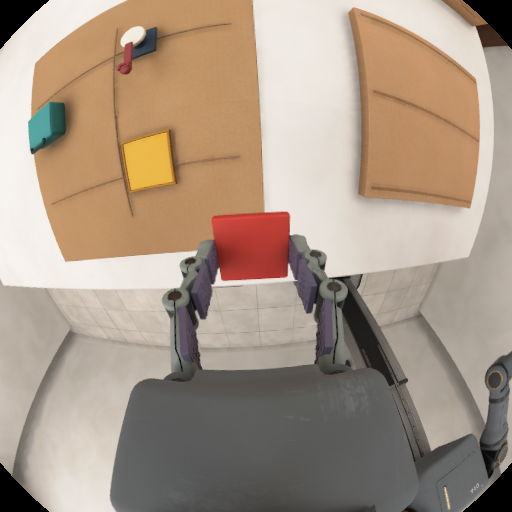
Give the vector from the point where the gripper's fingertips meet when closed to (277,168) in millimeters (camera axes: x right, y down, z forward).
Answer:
(38, -152, 172)

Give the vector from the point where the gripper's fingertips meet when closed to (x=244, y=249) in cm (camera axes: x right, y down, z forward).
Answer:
(-0.6, -0.9, 0.5)

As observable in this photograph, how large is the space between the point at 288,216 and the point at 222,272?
0.220 ft

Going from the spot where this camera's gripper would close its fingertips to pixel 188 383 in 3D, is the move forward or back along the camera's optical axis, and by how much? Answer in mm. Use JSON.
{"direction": "back", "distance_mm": 94}

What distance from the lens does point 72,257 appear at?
0.370 m

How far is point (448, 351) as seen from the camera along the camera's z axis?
114.6 cm

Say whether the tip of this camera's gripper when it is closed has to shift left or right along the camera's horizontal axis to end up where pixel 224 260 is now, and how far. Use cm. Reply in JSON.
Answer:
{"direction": "left", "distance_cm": 2.2}

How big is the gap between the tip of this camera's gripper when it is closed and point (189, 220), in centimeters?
25.0

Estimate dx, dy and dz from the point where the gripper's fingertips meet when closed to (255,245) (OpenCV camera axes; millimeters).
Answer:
(2, -11, 4)

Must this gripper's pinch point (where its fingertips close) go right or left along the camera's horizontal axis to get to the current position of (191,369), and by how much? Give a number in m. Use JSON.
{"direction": "left", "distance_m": 0.024}

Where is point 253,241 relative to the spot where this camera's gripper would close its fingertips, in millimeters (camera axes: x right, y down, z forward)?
(0, -14, 2)

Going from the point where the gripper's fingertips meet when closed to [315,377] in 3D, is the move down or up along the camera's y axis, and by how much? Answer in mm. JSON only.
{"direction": "down", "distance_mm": 30}

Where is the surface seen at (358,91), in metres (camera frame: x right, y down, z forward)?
(0.183, -0.293, 0.233)

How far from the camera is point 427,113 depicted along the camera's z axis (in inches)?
8.39

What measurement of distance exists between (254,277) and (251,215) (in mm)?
52

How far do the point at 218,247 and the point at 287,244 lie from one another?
0.166 ft

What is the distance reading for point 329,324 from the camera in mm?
76

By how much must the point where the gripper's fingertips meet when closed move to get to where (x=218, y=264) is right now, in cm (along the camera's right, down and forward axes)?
(-2.8, 0.3, 1.5)

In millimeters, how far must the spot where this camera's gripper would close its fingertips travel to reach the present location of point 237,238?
20

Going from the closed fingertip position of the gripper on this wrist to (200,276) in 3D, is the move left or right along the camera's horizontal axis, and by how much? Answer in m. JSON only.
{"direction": "left", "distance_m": 0.030}
